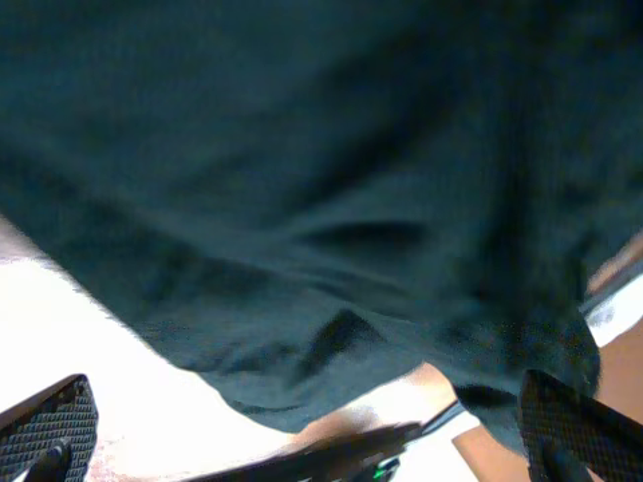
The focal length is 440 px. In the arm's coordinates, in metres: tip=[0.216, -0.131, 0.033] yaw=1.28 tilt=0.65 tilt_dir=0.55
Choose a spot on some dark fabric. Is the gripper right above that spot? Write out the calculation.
Dark fabric: pixel (336, 181)
Going straight down, the gripper lands at: (220, 242)
Offset right in the image ~ 0.035 m
Offset up in the image ~ 0.011 m
Image right, in the arm's axes = (cos(yaw), sin(yaw)) = (cos(1.28), sin(1.28)) = (0.287, 0.958)
Image up, in the arm's axes = (-sin(yaw), cos(yaw)) = (-0.958, 0.287)
Move = offset right * image right + offset up * image up = 0.035 * (0.287, 0.958) + 0.011 * (-0.958, 0.287) = (0.000, 0.037) m
Goal = tip + move = (0.216, -0.131) + (0.000, 0.037) = (0.216, -0.094) m
Length of the move = sqrt(0.000**2 + 0.037**2) = 0.037 m
Lined up (within 0.02 m)? 0.037 >= 0.02, so no
